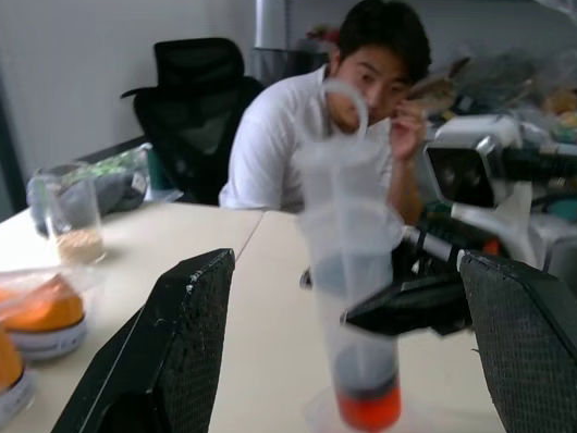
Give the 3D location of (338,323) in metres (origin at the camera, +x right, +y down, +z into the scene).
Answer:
(0.025, 0.054, 0.214)

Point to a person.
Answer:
(327,132)

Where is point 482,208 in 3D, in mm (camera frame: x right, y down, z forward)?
(111, -5, 241)

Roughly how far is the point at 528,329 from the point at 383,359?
16.0 centimetres

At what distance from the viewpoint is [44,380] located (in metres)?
0.386

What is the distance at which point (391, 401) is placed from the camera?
0.766ft

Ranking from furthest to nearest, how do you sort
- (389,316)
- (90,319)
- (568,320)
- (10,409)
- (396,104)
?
(396,104), (90,319), (10,409), (389,316), (568,320)

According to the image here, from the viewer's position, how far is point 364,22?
86.3 centimetres

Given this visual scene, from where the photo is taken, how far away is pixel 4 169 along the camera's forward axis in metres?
0.956

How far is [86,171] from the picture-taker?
22.03 inches

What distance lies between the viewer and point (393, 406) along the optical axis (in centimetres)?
23.5

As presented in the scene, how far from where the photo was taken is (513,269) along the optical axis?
8.1cm

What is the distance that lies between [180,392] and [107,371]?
0.011 meters

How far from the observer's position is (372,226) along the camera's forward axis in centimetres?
19.3

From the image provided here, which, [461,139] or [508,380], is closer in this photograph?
[508,380]

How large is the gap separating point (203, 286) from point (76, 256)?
0.534 m

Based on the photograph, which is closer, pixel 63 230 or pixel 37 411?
pixel 37 411

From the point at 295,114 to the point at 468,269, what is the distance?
0.871 metres
